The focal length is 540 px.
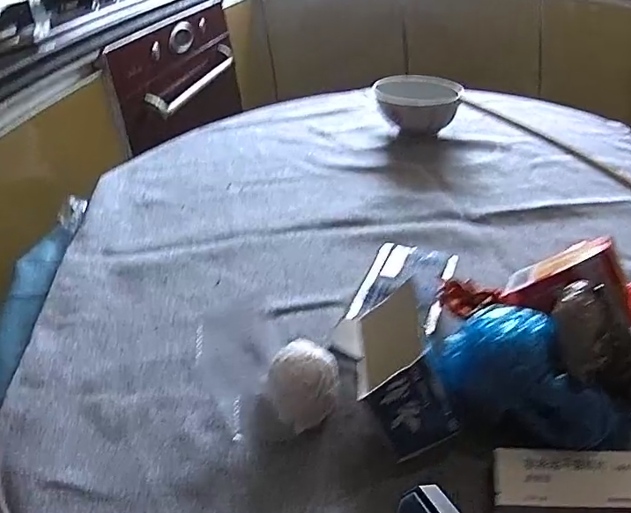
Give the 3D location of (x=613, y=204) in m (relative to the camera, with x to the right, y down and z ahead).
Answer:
(0.333, -0.067, 0.530)

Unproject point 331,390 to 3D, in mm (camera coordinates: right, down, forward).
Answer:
(11, 77, 311)

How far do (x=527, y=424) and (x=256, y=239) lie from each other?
0.963 ft

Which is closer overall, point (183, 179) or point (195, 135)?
point (183, 179)

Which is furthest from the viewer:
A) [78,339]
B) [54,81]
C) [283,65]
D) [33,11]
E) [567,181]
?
[283,65]

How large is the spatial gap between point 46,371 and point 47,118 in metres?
0.425

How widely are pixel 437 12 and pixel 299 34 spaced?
1.435ft

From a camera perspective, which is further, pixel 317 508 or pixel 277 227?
pixel 277 227

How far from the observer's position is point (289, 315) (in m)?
0.396

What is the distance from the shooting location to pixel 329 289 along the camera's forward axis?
42.0 centimetres

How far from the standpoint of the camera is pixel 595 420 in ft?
0.852

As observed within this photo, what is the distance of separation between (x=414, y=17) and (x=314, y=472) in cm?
153.1

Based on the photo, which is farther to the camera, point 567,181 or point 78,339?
point 567,181

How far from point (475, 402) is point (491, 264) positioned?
183 mm

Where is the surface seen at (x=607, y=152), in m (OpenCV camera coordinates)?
(0.400, -0.147, 0.643)

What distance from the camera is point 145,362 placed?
35.8cm

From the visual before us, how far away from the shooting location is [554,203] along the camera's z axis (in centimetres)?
52.4

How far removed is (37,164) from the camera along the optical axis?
2.040 ft

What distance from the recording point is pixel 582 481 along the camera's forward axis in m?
0.252

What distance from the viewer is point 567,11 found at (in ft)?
4.593

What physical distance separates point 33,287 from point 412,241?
0.339 meters

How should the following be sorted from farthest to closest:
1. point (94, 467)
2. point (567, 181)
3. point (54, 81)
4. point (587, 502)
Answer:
point (54, 81) → point (567, 181) → point (94, 467) → point (587, 502)

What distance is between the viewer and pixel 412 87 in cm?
70.2
